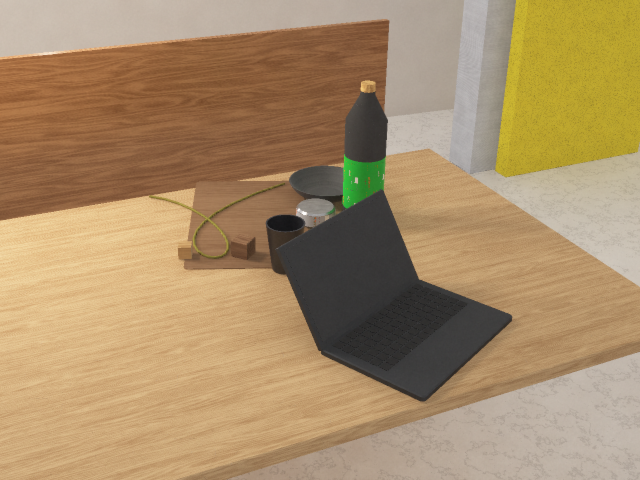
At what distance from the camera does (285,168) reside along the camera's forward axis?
2.42 meters

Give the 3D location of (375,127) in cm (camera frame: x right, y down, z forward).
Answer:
(11.3, -22.8, 174.7)

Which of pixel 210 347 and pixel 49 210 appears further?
pixel 49 210

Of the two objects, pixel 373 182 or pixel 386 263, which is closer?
pixel 386 263

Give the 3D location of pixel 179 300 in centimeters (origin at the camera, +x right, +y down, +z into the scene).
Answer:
(-25.9, 11.1, 158.5)

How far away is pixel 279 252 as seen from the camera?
4.636 ft

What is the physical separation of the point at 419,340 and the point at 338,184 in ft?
2.15

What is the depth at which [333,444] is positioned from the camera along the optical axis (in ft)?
4.20

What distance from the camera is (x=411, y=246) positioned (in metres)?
1.79

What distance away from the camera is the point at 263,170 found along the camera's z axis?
2.40 metres

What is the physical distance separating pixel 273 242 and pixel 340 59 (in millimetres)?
878

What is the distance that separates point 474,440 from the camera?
2410 mm

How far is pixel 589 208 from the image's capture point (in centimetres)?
375.3

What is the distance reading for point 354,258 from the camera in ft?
5.03

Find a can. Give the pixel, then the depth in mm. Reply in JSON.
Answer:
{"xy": [315, 211], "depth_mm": 1841}

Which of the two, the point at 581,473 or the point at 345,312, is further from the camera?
the point at 581,473

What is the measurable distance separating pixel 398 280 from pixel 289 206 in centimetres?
42.6

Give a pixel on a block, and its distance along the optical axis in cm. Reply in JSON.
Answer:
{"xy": [243, 246], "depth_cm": 170.7}

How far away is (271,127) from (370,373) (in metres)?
1.12
